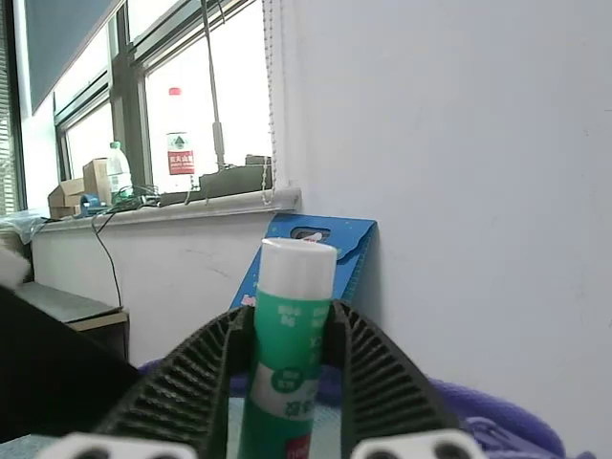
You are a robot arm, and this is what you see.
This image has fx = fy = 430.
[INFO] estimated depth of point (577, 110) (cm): 36.4
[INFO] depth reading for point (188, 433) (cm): 7.8
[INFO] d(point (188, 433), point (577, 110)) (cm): 40.0
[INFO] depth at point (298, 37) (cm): 61.4
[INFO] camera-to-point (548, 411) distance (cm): 39.3
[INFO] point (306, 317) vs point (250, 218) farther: point (250, 218)
